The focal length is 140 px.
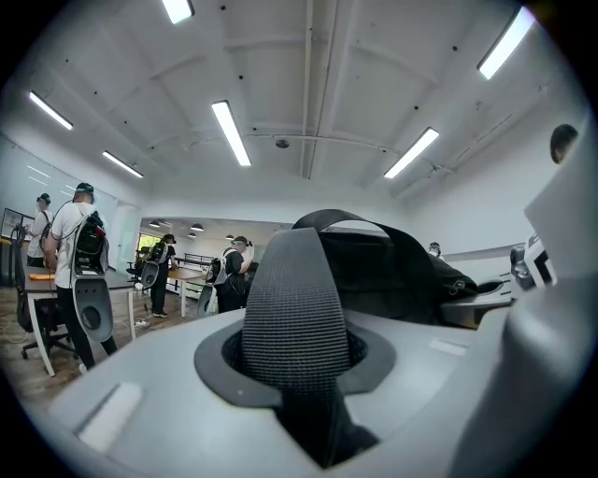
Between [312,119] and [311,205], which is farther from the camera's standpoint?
[311,205]

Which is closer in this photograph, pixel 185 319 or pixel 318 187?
pixel 185 319

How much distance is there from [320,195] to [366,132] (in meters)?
1.878

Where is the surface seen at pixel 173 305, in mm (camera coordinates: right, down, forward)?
(-2750, 1525, 2363)

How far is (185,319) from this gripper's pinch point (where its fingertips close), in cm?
315.1

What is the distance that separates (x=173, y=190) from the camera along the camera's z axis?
3.491m

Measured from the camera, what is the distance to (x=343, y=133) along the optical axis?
7.656 feet

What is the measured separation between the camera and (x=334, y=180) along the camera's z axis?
12.355 feet

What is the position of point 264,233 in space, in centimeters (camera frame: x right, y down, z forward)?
(-162.2, -18.9, 705.7)

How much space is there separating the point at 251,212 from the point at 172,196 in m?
2.798

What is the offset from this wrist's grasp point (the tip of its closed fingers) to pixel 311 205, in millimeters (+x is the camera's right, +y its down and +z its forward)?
(376, -881, 3490)

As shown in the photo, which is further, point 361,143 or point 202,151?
point 202,151

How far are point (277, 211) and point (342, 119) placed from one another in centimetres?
247.6

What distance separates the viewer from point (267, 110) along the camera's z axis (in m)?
1.976

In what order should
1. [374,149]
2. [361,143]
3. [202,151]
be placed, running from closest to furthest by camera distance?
1. [361,143]
2. [374,149]
3. [202,151]

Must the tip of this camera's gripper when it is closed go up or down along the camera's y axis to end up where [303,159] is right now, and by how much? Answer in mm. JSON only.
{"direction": "up", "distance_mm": 1893}

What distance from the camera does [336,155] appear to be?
9.659ft

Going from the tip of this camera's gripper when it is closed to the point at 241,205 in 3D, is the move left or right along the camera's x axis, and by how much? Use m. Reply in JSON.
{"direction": "left", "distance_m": 1.455}

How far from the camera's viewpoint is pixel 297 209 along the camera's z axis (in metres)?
3.560

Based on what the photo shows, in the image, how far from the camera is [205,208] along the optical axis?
345.9 cm

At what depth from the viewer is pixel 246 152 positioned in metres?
1.997

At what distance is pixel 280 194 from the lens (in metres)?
3.616

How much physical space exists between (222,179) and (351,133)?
3468mm

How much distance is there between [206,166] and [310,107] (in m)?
3.467

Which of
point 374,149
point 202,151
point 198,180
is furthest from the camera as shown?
point 198,180

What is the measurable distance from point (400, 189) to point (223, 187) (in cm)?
510.6

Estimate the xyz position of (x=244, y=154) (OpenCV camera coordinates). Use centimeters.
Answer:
(-85.1, -135.3, 202.2)
